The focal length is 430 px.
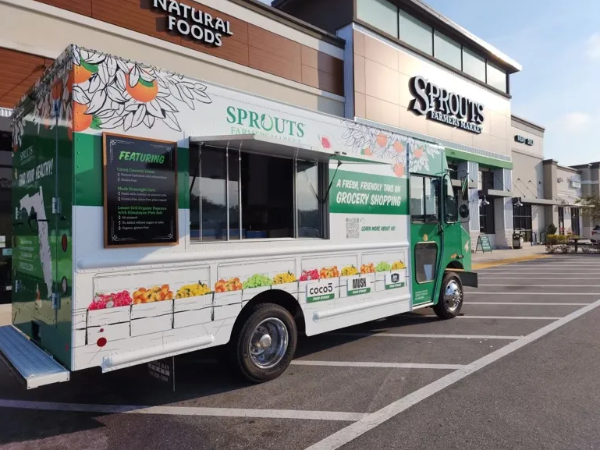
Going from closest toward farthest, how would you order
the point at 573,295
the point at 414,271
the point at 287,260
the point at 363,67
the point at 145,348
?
the point at 145,348
the point at 287,260
the point at 414,271
the point at 573,295
the point at 363,67

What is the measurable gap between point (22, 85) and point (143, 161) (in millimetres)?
7654

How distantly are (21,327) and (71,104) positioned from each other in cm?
258

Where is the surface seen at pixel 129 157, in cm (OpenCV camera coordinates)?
(-142, -57, 360)

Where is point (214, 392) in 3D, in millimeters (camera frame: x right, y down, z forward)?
(-860, 1682, 4319)

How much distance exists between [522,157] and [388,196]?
29.6 metres

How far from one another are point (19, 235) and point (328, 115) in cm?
375

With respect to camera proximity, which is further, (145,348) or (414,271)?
(414,271)

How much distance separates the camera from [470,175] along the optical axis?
73.5 feet

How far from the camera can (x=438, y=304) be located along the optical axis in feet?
23.5

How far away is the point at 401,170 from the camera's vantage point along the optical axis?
636 cm

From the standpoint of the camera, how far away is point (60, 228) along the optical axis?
353cm

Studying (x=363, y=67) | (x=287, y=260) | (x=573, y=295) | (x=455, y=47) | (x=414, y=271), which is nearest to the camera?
(x=287, y=260)

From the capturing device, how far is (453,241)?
7312 millimetres

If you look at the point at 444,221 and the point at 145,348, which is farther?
the point at 444,221

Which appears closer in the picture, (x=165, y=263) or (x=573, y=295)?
(x=165, y=263)

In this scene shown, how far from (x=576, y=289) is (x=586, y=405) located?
8.13 m

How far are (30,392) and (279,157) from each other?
3.60m

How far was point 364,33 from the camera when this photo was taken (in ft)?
52.2

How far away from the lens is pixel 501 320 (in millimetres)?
7400

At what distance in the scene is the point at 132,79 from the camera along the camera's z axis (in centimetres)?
368

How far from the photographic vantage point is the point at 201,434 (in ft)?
11.3

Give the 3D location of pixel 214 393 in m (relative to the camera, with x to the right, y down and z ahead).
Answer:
(-0.85, 1.68, 4.30)
